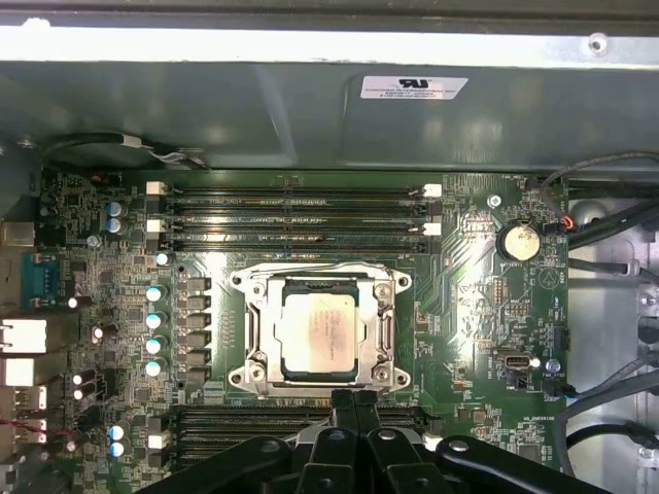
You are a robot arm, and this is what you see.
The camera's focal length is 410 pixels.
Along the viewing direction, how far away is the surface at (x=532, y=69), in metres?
0.086 metres from the camera.
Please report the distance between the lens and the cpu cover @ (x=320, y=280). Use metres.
Somewhere near 0.229 metres.
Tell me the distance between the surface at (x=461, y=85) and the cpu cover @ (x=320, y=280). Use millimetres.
It comes to 134 millimetres.
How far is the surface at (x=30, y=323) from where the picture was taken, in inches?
That's 7.9 inches.
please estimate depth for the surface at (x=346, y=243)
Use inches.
9.1 inches.
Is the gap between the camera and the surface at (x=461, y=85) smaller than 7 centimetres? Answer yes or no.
No.
